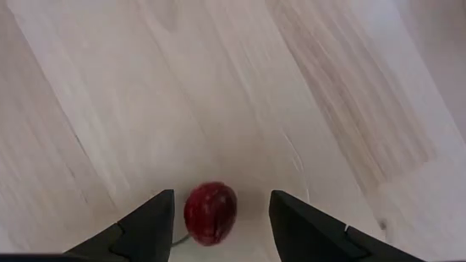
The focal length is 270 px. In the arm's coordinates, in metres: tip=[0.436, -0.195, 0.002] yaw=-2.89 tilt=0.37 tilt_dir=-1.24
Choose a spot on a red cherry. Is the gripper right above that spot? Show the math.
Red cherry: pixel (210, 214)
Where the gripper would land: (224, 202)
Gap right in the picture ~ -0.006 m
Gap up in the picture ~ -0.002 m
Picture right, in the arm's axes = (cos(yaw), sin(yaw)) = (cos(-2.89), sin(-2.89)) = (-0.969, -0.249)
Picture up, in the arm's axes = (-sin(yaw), cos(yaw)) = (0.249, -0.969)
Move = gap right * picture right + gap up * picture up = -0.006 * (-0.969, -0.249) + (-0.002) * (0.249, -0.969) = (0.005, 0.003) m
Goal = tip + move = (0.436, -0.195) + (0.005, 0.003) = (0.441, -0.192) m
Length of the move = sqrt(0.005**2 + 0.003**2) = 0.006 m
Lined up (within 0.02 m)? 0.006 < 0.02, so yes
